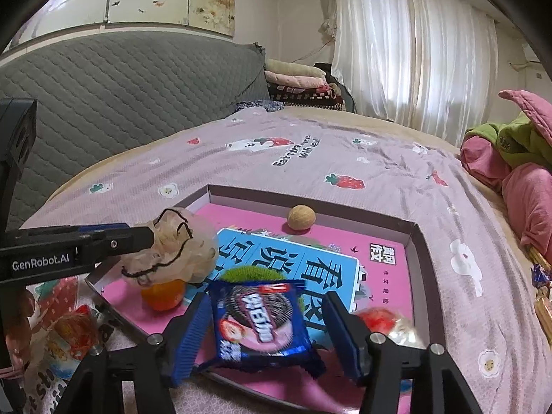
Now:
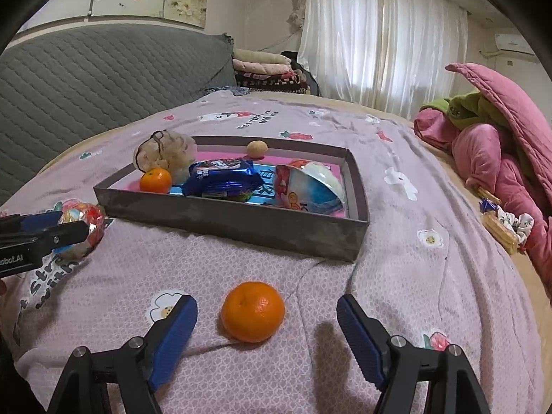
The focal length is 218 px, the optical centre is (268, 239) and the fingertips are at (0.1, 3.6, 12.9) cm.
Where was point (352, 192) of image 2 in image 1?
[423, 303]
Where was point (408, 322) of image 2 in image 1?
out of view
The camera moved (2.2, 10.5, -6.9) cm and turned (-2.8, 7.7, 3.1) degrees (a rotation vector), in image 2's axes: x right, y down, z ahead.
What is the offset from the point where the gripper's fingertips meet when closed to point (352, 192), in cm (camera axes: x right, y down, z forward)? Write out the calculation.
Match in image 1: (423, 303)
Lens distortion: too large to triangulate
Estimated depth ≈ 23.0 cm
Right of the camera ≈ 9.5 cm
Down from the camera ≈ -5.3 cm
From the fingertips = (right, down, depth) - fingertips = (9.5, -5.3, 23.0) - (0.1, 3.6, 12.9) = (9.4, -8.9, 10.1) cm
Is that point where the fingertips would close? no
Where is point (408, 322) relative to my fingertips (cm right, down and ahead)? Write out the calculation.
Match in image 1: out of view, so can't triangulate
Estimated depth ≈ 11.4 cm
Right of the camera ≈ 9.2 cm
Down from the camera ≈ 5.5 cm
From the fingertips = (right, down, depth) - fingertips = (9.2, 5.5, 11.4) - (0.1, 3.6, 12.9) = (9.1, 1.9, -1.5) cm
Is that point where the fingertips would close? no
